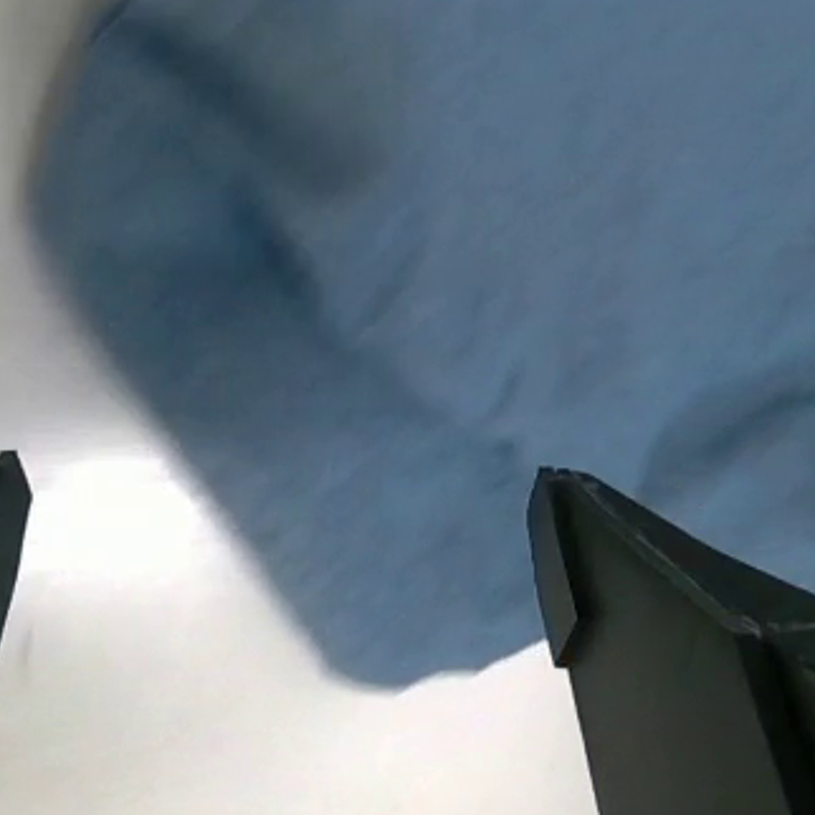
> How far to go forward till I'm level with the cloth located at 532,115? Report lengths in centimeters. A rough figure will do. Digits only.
14
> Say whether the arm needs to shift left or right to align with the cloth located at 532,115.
right
